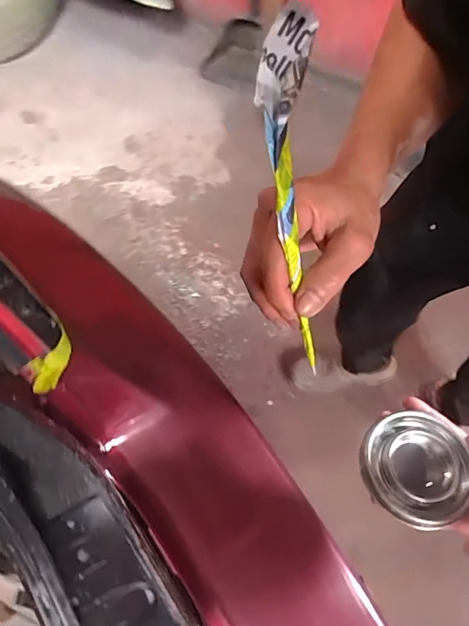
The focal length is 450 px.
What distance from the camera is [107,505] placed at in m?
0.39

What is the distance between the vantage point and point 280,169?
0.844 ft

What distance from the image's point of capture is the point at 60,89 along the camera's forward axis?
1720mm

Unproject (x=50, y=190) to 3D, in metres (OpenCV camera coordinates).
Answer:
(-0.565, -0.363, 1.515)

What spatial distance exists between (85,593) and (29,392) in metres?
0.17

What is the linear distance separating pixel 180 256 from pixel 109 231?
24.2cm

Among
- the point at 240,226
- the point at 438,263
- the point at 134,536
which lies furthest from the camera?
the point at 240,226

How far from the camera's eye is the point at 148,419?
1.434 ft

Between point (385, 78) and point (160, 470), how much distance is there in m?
0.40

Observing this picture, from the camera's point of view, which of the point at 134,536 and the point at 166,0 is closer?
the point at 134,536

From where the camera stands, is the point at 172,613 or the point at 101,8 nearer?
the point at 172,613

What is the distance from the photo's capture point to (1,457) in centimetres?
33.5

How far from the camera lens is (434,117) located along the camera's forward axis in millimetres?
390

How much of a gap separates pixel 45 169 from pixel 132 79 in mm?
474

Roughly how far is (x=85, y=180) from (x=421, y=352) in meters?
1.14

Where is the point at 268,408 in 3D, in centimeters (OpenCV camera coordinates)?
(9.2, 25.8, 116.1)

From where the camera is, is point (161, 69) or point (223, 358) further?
point (161, 69)

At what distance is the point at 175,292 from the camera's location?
1.32 meters

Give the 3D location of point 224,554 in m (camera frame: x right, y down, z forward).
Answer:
(-0.009, 0.257, 0.452)

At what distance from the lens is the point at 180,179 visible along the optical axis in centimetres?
149.4

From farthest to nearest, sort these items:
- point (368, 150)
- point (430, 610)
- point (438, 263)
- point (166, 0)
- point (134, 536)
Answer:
1. point (166, 0)
2. point (430, 610)
3. point (438, 263)
4. point (134, 536)
5. point (368, 150)

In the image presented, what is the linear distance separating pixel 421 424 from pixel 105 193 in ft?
4.41

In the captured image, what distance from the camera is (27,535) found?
0.32 m
